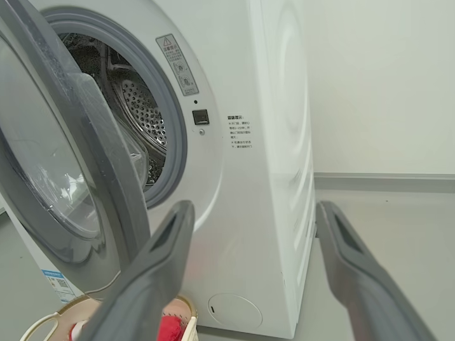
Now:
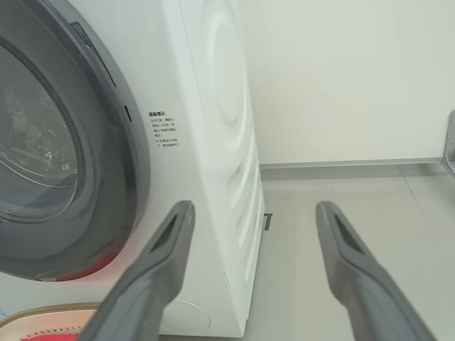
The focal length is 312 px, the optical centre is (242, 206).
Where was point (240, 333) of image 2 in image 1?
[290, 335]
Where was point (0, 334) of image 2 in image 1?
[72, 311]
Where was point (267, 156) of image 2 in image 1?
[326, 165]
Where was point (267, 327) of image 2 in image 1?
[316, 333]
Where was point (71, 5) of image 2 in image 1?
[168, 19]
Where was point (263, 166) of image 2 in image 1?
[318, 174]
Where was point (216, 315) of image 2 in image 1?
[268, 314]
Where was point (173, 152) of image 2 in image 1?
[246, 154]
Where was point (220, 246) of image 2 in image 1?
[280, 245]
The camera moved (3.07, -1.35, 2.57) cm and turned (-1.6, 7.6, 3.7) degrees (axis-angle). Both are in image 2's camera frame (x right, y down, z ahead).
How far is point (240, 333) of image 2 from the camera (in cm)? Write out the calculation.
In image 1: (290, 335)
Lens distortion: small
Without the rotation = (290, 335) rotated by (1.6, -7.6, -3.7) degrees = (256, 321)
Disparity in x = 256 - 240 = 16 px
Pixels from centre = 256 - 242 = 14 px
Depth = (focal length * move right - pixels from centre * move ahead) / disparity = (312 * 3.07 - 14 * 2.57) / 16 = (957.84 - 35.98) / 16 = 921.86 / 16 = 57.6 cm
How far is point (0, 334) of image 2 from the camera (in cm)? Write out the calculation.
In image 1: (72, 311)
Lens distortion: too large to triangulate
Depth by eye ~ 53.8 cm
